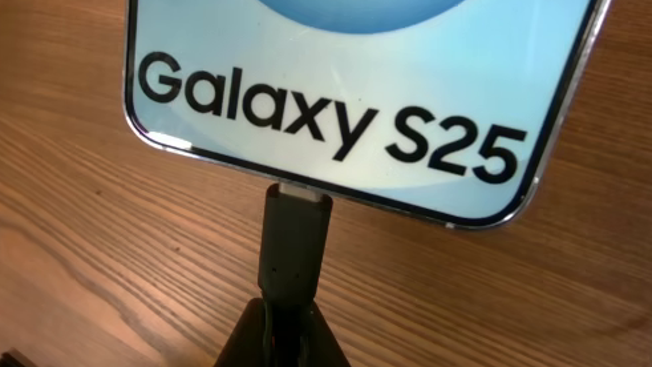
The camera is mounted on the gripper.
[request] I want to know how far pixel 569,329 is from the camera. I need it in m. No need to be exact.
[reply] 0.27 m
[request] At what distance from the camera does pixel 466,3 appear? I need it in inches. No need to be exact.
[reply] 2 in
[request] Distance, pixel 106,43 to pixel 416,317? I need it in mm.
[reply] 358 mm
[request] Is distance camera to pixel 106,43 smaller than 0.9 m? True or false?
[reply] true
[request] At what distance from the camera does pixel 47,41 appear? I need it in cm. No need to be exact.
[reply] 41 cm
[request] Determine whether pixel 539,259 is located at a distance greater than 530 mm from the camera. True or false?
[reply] false
